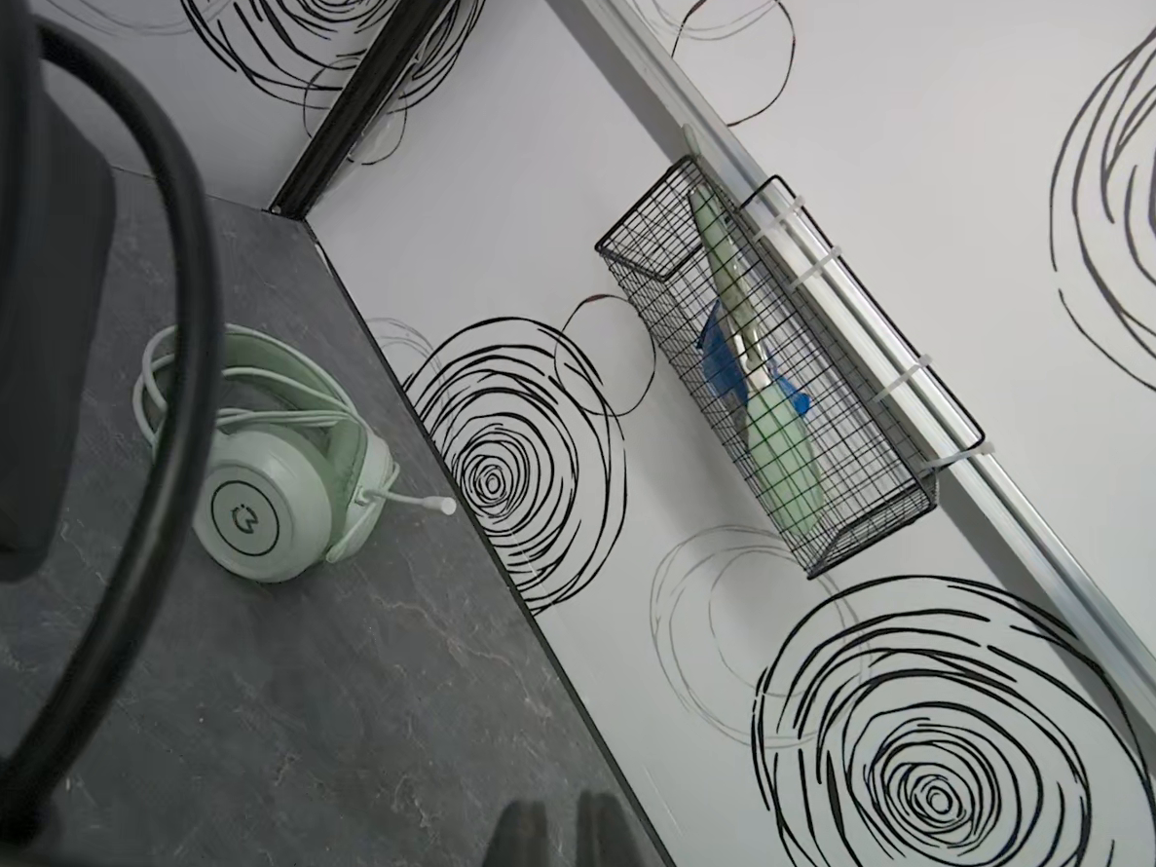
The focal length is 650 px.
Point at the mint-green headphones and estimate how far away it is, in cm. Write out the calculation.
Pixel: (303, 471)
Endpoints: (207, 550), (353, 406)
Size in the image = sqrt((353 - 207)^2 + (550 - 406)^2) = 205 px
Real size: about 14.8 cm
Depth = focal length * real size / size in the image = 650 * 14.8 / 205 = 46.9 cm
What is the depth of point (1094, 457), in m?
0.487
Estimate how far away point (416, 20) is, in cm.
73.8
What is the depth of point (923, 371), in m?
0.508
